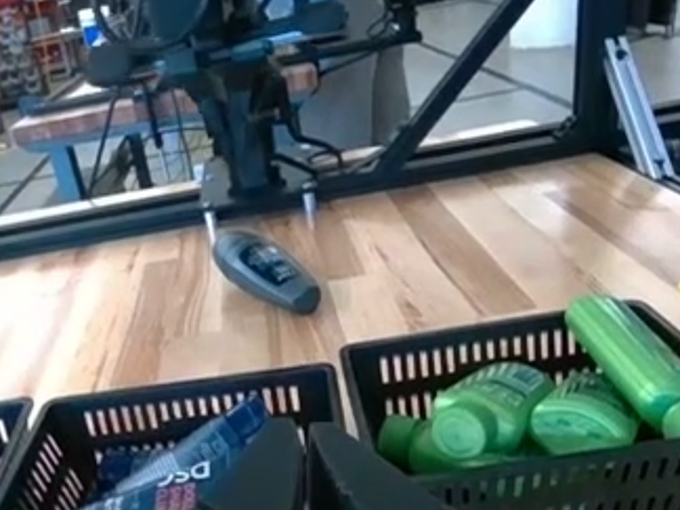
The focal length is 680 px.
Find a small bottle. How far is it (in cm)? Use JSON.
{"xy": [582, 420], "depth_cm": 27.6}
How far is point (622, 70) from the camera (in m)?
0.67
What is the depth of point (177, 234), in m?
0.76
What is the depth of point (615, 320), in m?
0.33
